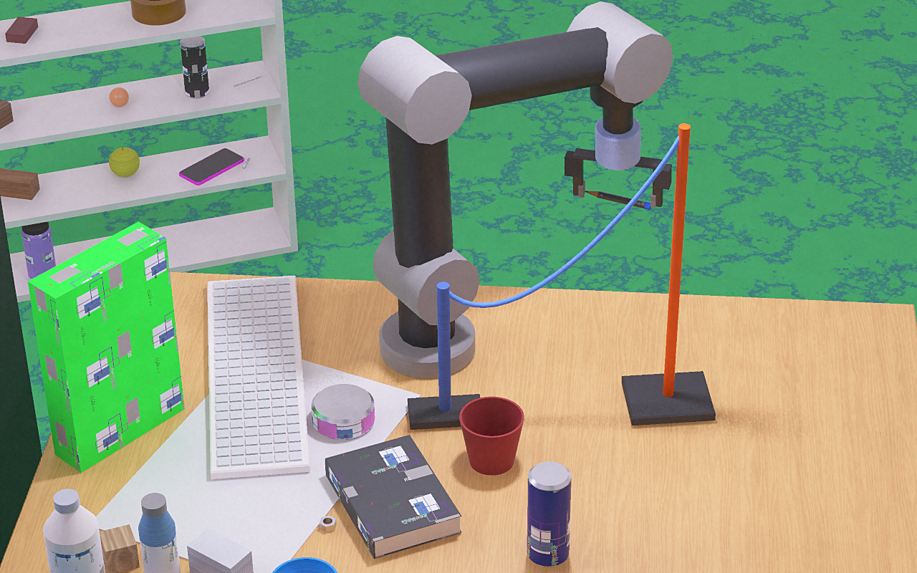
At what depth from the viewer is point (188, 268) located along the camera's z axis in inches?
189.49

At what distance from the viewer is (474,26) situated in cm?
573.1

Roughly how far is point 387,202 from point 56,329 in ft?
7.881

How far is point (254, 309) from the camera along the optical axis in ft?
10.069

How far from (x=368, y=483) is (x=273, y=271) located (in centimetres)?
211.5

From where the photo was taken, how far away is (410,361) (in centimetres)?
294.6

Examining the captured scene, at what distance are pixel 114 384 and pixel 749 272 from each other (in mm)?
2297

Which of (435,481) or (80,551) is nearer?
(80,551)

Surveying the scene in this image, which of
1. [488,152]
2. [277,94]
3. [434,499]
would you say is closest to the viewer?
[434,499]

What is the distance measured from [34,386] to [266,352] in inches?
63.96

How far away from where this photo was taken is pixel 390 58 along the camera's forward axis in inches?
107.67

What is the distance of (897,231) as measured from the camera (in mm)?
4919

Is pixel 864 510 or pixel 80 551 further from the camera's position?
pixel 864 510

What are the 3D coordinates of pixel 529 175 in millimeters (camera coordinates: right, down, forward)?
(170, -269, 5130)

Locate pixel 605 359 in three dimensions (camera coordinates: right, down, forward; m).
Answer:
(0.206, 0.103, 2.995)

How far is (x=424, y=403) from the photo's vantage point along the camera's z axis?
9.487ft

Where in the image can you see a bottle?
(157, 536)

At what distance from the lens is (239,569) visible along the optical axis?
2.597 m
